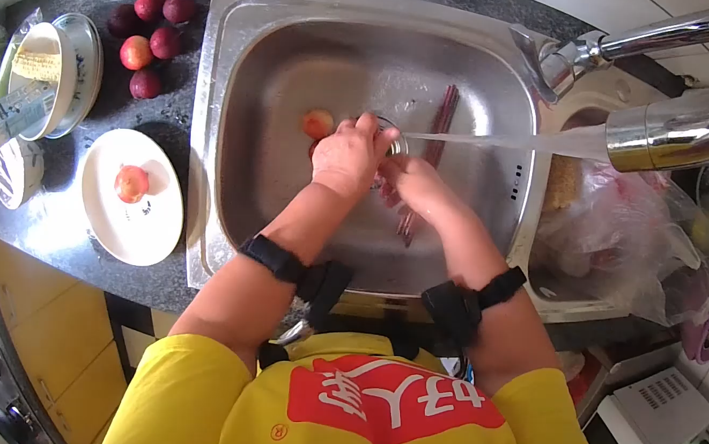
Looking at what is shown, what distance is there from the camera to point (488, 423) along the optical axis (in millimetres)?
206

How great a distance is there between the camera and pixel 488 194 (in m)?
0.48

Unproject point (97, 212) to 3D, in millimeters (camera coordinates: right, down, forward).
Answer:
(-363, -2, 365)

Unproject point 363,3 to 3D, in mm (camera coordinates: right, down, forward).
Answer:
(14, -242, 311)

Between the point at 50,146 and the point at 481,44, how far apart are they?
65.6cm

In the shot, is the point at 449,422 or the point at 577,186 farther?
the point at 577,186

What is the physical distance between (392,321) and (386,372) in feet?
0.54

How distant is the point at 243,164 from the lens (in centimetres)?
43.7

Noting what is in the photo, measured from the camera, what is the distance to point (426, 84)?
1.557 feet

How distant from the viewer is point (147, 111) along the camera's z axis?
341mm

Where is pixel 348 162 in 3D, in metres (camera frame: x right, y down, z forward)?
(-0.007, -0.065, 0.357)

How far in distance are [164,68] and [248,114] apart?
0.445 feet

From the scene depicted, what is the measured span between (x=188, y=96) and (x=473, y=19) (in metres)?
0.35

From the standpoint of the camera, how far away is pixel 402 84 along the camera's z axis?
0.48m

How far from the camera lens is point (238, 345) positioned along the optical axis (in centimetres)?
27.6

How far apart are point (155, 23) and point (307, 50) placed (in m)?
0.23

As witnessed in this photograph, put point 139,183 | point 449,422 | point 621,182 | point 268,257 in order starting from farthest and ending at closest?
point 621,182, point 139,183, point 268,257, point 449,422

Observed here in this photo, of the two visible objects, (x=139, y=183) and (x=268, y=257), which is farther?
(x=139, y=183)

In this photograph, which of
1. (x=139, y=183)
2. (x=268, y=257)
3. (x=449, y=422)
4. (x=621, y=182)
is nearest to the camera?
(x=449, y=422)

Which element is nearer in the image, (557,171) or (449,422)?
(449,422)

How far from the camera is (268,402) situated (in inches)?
7.98

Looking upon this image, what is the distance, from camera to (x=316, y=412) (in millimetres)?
205

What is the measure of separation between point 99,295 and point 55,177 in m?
0.99
